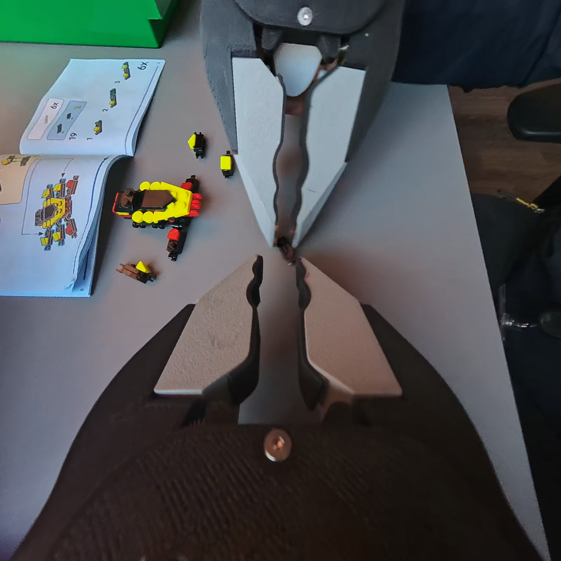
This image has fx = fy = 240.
What's the camera depth reading for the surface at [188, 182]? I need it in mm.

It's 183mm away.

which one is more distant the surface at [409, 415] or the surface at [29, 205]

The surface at [29, 205], by depth.

how far between the surface at [188, 182] and the surface at [409, 415]
I need it in mm.

Around 195mm, point to point.

In this image, is the surface at [169, 421] over 44mm away from the camera? True or false?

true

Does the surface at [352, 304] lie beyond 64mm of the camera? True or false?

true

How far back from the lens is the surface at [474, 205]? I need it in mm.

The camera is 343mm from the surface at [474, 205].

Say the depth of the surface at [484, 109]. I need it in mm.

That's 1200mm.

Measure how far the surface at [474, 205] and the surface at [352, 304] are from each other. I need it in mm.

Roughly 375mm.

